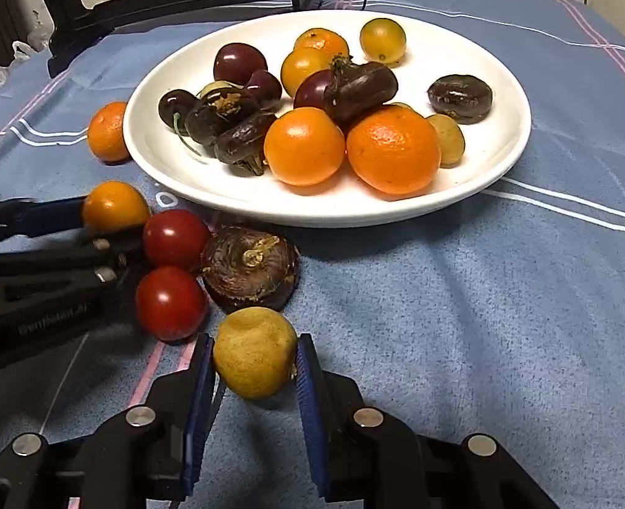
depth of the spot at pixel (234, 295)
Measure in inches. No need to be exact.
About 6 inches.
depth of the spot at pixel (468, 93)
Measure in inches. No need to be exact.
About 8 inches.
depth of the spot at pixel (184, 175)
Measure in inches. No need to be exact.
About 8 inches.
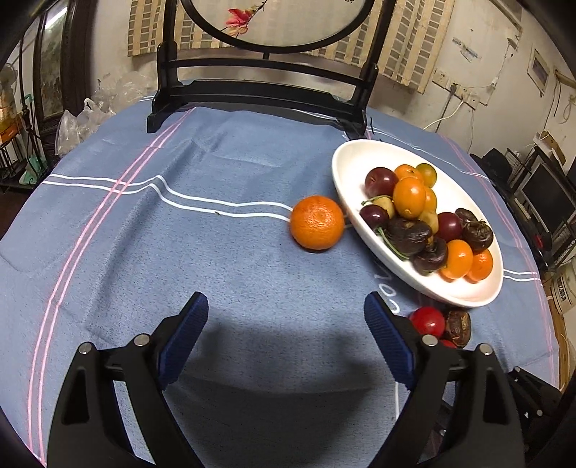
depth of the spot at pixel (141, 271)
Measure in inches. No need to be exact.
About 5 inches.
depth of the spot at pixel (340, 338)
Measure in inches. No need to be exact.
About 5 inches.
depth of the spot at pixel (373, 279)
Measure in inches. No need to be exact.
About 7 inches.
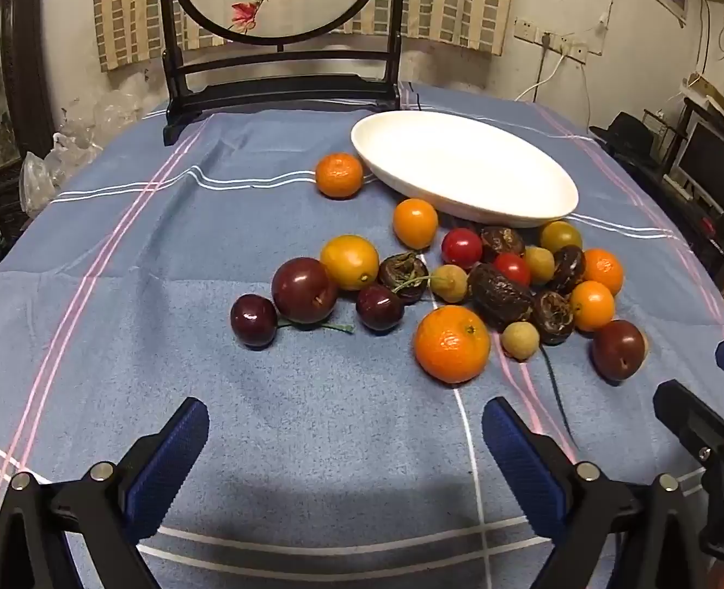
depth of the spot at pixel (93, 188)
Measure in inches. No need to be exact.
About 12 inches.
depth of the spot at pixel (68, 224)
Measure in inches. No need to be exact.
About 10 inches.
depth of the spot at pixel (465, 560)
Measure in inches. No need to be exact.
About 4 inches.
